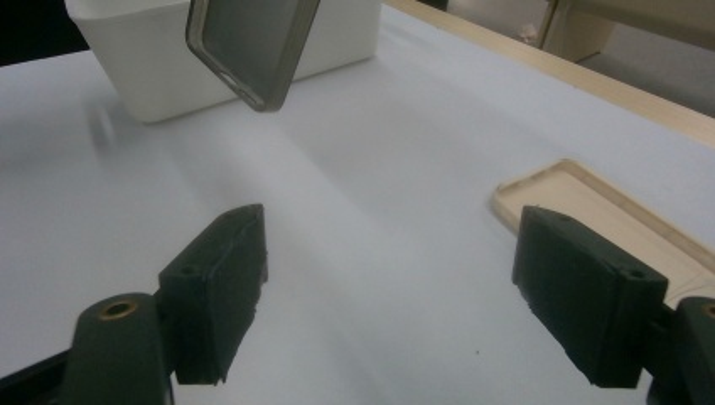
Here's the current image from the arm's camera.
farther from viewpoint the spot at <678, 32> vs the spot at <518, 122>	the spot at <678, 32>
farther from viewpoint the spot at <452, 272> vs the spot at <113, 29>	the spot at <113, 29>
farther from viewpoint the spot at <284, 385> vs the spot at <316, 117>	the spot at <316, 117>
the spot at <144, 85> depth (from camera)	302 millimetres
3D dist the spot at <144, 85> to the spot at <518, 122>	322 millimetres
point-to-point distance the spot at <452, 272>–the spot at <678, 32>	1628 millimetres
